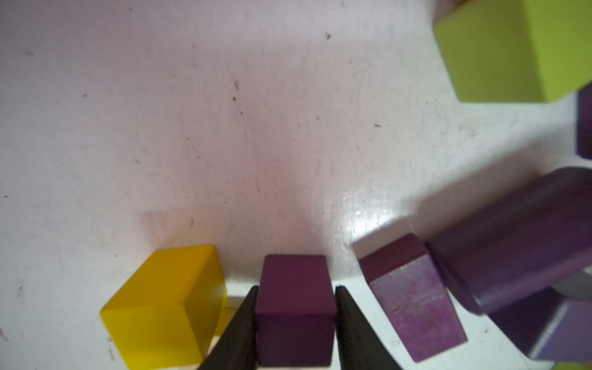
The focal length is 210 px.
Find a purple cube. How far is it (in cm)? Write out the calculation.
Pixel: (294, 320)
Edge pixels: (254, 310), (336, 311)
Size in pixels = sqrt((336 - 254)**2 + (311 - 310)**2) = 82 px
Physical size ~ 2.9 cm
Distance = focal length * physical size / size in pixels = 210 * 2.9 / 82 = 7.4 cm
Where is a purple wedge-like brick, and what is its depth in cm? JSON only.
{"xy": [413, 301], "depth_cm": 9.0}
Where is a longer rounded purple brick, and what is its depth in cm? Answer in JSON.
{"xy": [519, 237], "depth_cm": 7.2}
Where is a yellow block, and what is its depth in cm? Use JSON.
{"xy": [166, 307], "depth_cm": 6.8}
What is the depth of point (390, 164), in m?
0.09
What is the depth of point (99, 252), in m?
0.10
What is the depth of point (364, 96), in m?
0.08
